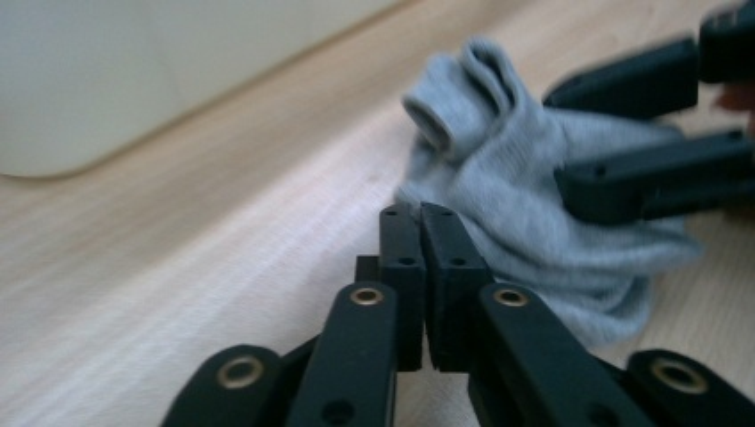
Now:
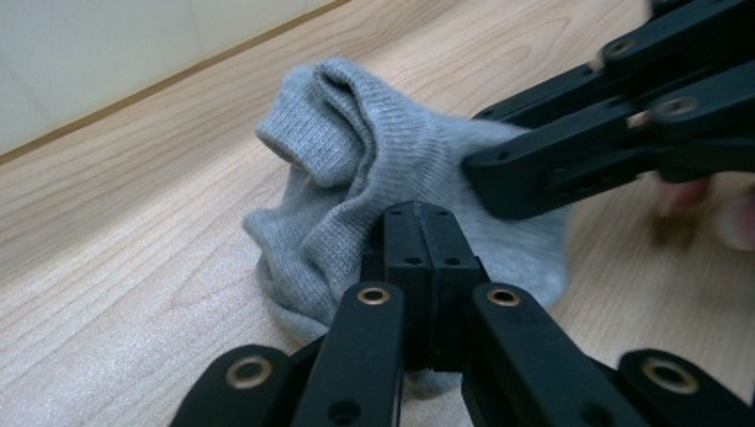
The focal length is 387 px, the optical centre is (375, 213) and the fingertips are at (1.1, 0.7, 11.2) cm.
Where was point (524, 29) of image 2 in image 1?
[607, 18]
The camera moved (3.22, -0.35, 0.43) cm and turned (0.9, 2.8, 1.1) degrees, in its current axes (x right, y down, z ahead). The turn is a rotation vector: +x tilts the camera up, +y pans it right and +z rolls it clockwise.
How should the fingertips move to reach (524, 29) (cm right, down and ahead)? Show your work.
Same point in image 1: (607, 18)
Lens distortion: small
Corrected for the turn = (607, 18) rotated by (-0.9, -2.8, -1.1) degrees = (577, 27)
Disparity in x = 577 - 524 = 53 px
Pixels from centre = 577 - 375 = 202 px
Depth = (focal length * move right - pixels from centre * move ahead) / disparity = (387 * 3.22 - 202 * 0.43) / 53 = (1246.14 - 86.86) / 53 = 1159.28 / 53 = 21.9 cm
Right of the camera = (x - centre x) * depth / focal length = (524 - 375) * 21.9 / 387 = 8.4 cm
Down from the camera = (y - centre y) * depth / focal length = (29 - 213) * 21.9 / 387 = -10.4 cm
From the fingertips = (right, down, depth) - fingertips = (8.4, -10.4, 21.9) - (1.1, 0.7, 11.2) = (7.3, -11.1, 10.7) cm
Between the fingers? no
